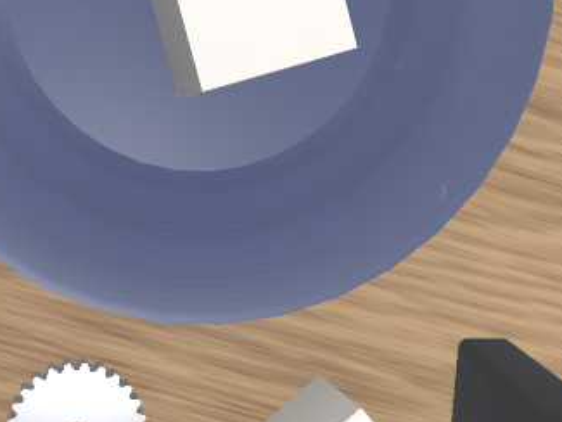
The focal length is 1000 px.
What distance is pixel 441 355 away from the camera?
0.306 meters

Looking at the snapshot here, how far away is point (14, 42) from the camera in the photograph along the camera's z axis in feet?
0.874

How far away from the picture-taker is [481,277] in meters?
0.308

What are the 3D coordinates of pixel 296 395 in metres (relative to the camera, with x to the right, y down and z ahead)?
(0.004, 0.054, 0.294)

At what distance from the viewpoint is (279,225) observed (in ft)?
0.919

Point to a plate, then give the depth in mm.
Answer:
[78,76], 271 mm

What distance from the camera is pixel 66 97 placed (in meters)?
0.271

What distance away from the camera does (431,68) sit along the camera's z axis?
0.948ft

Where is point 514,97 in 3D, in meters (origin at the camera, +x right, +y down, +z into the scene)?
(0.063, -0.031, 0.288)

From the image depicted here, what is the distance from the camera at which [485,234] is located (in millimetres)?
307

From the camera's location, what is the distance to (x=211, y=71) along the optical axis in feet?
0.790
